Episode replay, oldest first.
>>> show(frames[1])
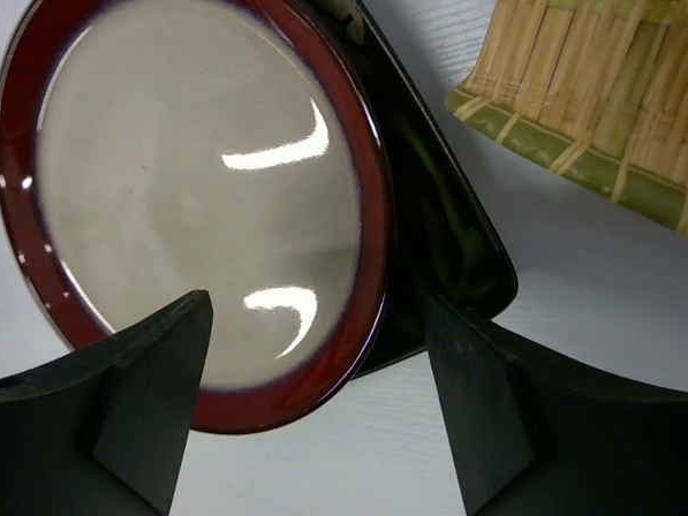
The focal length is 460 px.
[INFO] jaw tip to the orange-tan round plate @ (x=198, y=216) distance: 0.072 meters.
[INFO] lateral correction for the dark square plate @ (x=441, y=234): Right.
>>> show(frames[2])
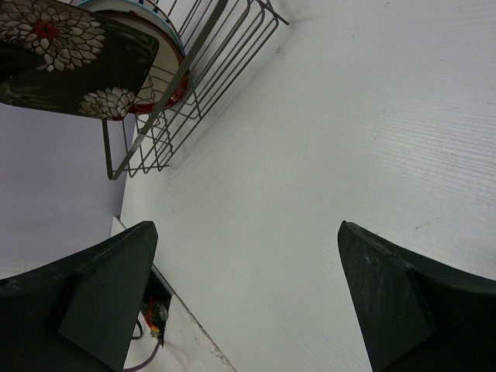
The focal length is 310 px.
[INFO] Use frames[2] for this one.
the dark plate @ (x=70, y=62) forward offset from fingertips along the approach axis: 0.335 meters.
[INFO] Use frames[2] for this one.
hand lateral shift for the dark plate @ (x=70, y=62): Left: 0.255 meters.
